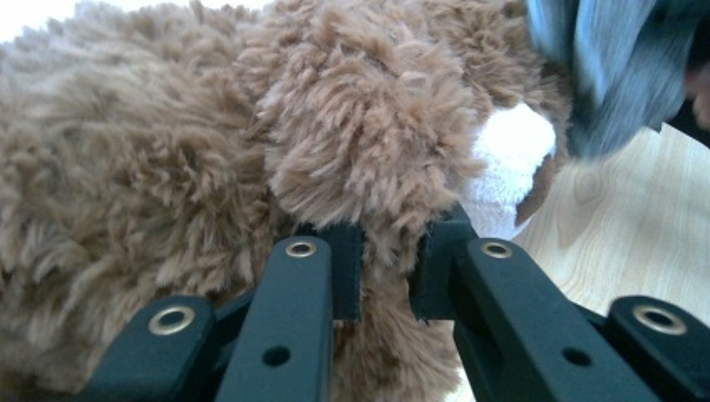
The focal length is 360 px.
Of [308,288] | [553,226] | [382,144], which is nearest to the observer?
[308,288]

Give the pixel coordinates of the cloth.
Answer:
(618, 57)

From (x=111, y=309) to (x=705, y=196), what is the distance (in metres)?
0.439

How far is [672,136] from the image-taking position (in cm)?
37.8

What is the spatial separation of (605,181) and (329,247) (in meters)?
0.306

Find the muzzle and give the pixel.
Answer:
[513, 146]

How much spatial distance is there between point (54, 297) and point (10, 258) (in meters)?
0.013

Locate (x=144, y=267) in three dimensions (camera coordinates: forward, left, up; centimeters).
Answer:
(9.6, 5.6, -1.8)

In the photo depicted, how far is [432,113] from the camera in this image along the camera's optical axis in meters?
0.090

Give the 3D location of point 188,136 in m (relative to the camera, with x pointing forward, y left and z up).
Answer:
(0.094, 0.043, 0.017)

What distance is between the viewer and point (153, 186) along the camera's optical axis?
0.094 metres

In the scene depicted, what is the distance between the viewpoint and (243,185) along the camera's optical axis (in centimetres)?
9.7

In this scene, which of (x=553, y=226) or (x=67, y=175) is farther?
(x=553, y=226)

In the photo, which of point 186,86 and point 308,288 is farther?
point 186,86

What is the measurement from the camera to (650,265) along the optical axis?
25.1cm

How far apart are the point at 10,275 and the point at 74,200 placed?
0.022 m

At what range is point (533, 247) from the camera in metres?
0.236

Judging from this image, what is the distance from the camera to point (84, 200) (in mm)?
92

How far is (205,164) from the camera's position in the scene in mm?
95
